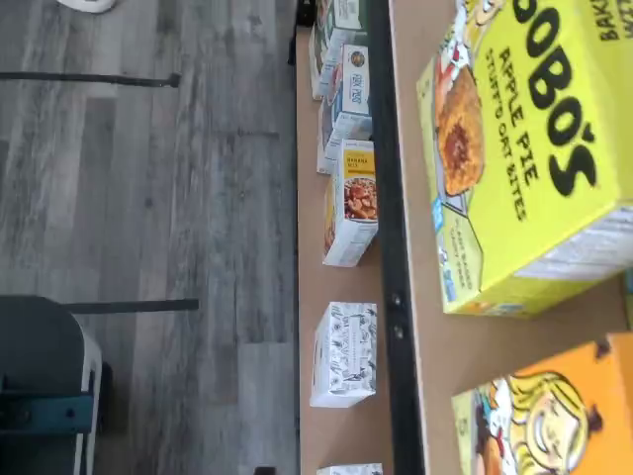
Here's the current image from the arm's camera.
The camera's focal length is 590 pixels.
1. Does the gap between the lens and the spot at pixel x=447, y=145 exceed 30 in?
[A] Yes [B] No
B
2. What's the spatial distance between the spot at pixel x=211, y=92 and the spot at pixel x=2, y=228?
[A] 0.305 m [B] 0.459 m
B
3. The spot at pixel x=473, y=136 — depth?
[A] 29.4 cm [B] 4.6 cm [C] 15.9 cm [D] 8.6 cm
A
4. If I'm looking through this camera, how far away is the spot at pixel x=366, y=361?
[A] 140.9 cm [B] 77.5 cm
B
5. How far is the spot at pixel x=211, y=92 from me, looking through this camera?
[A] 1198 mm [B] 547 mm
A
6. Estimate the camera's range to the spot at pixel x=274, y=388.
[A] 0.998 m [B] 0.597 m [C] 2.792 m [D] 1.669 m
A
